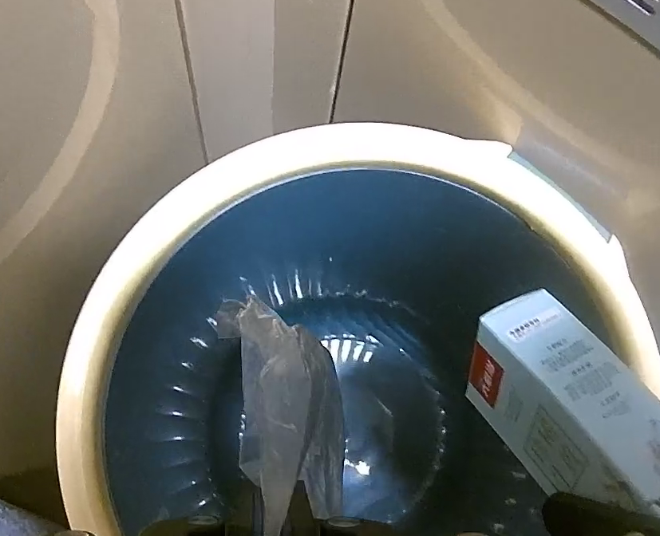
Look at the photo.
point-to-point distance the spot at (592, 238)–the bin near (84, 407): 9.8 inches
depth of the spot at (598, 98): 9.2 inches
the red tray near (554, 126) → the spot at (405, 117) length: Red tray not found
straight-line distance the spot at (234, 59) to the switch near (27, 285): No switch in view
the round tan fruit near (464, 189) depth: Not in the image
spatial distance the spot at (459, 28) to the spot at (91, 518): 10.6 inches
